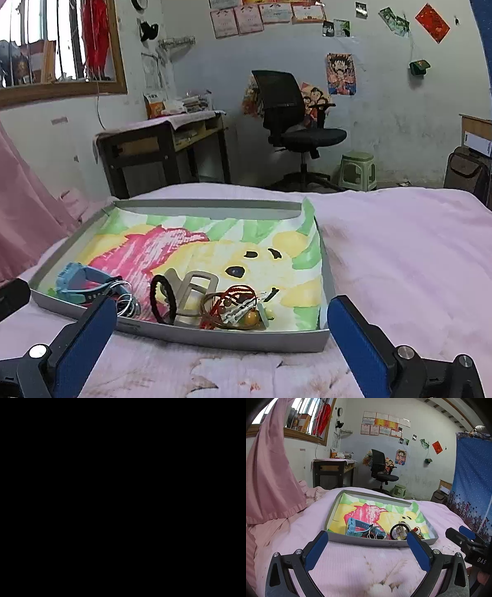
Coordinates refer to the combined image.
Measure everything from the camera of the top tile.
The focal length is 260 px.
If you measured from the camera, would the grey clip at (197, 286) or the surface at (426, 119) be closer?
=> Pretty sure it's the grey clip at (197, 286).
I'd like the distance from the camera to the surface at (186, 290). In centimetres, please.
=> Approximately 23.2cm.
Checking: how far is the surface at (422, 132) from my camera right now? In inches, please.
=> The depth is 73.8in.
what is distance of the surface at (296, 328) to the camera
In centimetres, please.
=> Its depth is about 21.5cm.
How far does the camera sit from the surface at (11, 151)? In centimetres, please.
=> I'd say 46.0cm.
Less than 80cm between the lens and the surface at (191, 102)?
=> Nope
